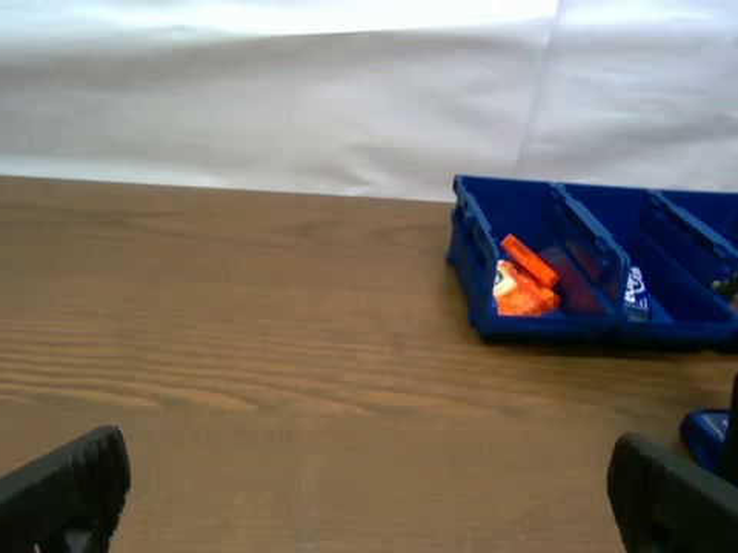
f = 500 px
[request] Estimate, in the real 3D scene, the distance from the surface at (265, 377) to the tray at pixel (615, 314).
(A) 5.3 inches
(B) 10.1 inches
[reply] B
[request] Between the orange candies at pixel (523, 277) and the tray at pixel (615, 314), which is nearer the lens?
(A) the orange candies
(B) the tray
[reply] B
[request] How far back from the lens is the surface at (65, 106)?
(A) 98.8 inches
(B) 21.5 inches
(C) 59.5 inches
(D) 35.8 inches
[reply] B
[request] How far is the surface at (169, 292) from me, looking through this camera?
(A) 16.4 inches
(B) 29.1 inches
[reply] A
[request] Compare the surface at (265, 377) with the surface at (292, 246): which one is closer to the camera?
(A) the surface at (292, 246)
(B) the surface at (265, 377)
[reply] B
[request] Is the surface at (617, 283) less than 20 inches from the camera?
(A) Yes
(B) No
[reply] A
[request] What's the depth of the surface at (649, 344) in this frame?
(A) 4.8 inches
(B) 8.7 inches
(C) 29.3 inches
(D) 16.0 inches
[reply] D
[request] Find the distance between the orange candies at pixel (523, 277) and the surface at (65, 106).
(A) 14.2 inches
(B) 20.6 inches
[reply] B
